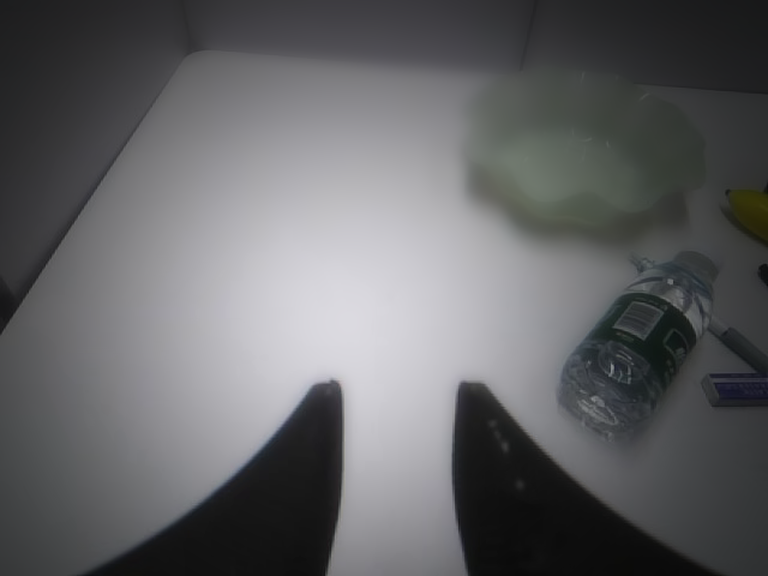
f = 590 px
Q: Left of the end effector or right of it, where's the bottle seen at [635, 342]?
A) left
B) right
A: B
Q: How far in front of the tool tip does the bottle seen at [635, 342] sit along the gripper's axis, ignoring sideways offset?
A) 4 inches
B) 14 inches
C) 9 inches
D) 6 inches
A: C
